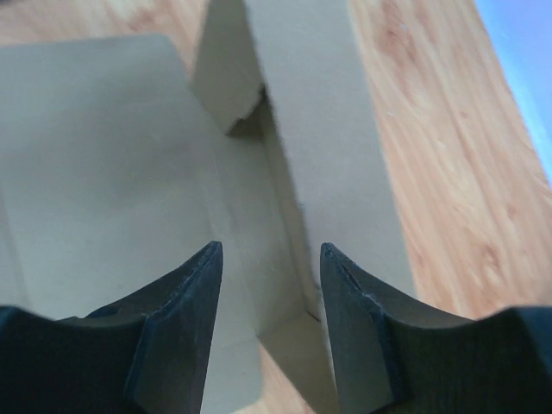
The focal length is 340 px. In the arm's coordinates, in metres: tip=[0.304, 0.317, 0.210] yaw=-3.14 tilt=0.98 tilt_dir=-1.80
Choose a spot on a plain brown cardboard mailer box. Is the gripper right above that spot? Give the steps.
Plain brown cardboard mailer box: at (129, 170)
Going straight down, the gripper lands at: (203, 239)
Offset right in the image ≈ -0.070 m
Offset up in the image ≈ 0.065 m
Image right, in the arm's axes = (cos(yaw), sin(yaw)) = (cos(-3.14), sin(-3.14)) = (-1.000, -0.002)
Image up, in the arm's axes = (-sin(yaw), cos(yaw)) = (0.002, -1.000)
Move = offset right × image right + offset up × image up = -0.070 × (-1.000, -0.002) + 0.065 × (0.002, -1.000) = (0.070, -0.065) m
Goal = tip + move = (0.304, 0.317) + (0.070, -0.065) = (0.374, 0.252) m
Length of the move = √(0.070² + (-0.065)²) = 0.096 m
Lined up (within 0.02 m)? 0.096 ≥ 0.02, so no
